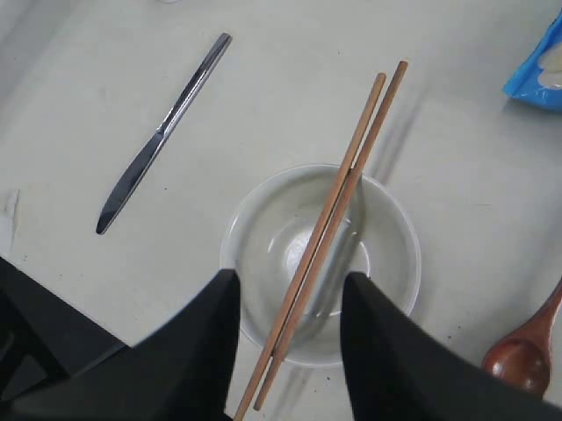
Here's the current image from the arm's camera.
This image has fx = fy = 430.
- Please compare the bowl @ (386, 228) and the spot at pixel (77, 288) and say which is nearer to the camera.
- the bowl @ (386, 228)
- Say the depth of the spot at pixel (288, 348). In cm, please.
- Depth: 27.6cm.
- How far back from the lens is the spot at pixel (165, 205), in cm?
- 36.7cm.
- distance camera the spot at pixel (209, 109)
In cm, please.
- It's about 38.6cm away.
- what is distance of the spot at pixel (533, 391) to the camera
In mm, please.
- I'd estimate 261mm.
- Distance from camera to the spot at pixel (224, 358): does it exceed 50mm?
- Yes
